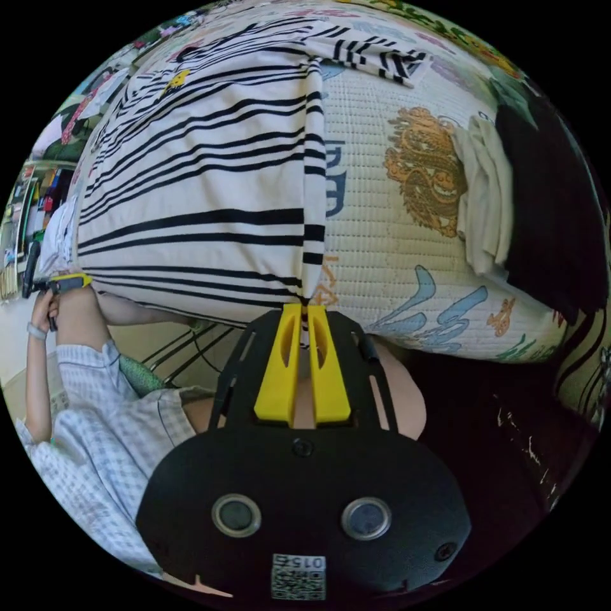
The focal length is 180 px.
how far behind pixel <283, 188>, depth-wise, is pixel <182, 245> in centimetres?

I'd say 2.8 centimetres.

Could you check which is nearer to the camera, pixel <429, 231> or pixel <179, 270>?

Pixel <429, 231> is closer.

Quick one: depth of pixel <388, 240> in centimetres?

About 13.0 centimetres.

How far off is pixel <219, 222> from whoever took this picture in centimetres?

Pixel <219, 222> sits about 14.5 centimetres away.

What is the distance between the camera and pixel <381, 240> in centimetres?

Its depth is about 13.1 centimetres.

